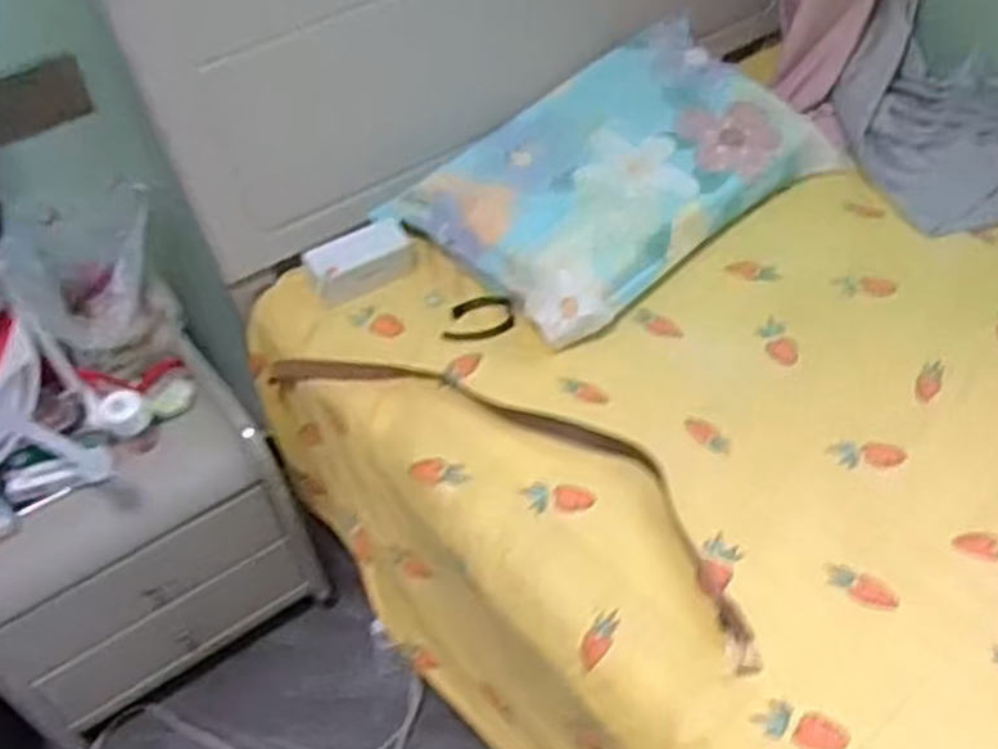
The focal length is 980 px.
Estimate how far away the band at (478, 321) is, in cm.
141.1
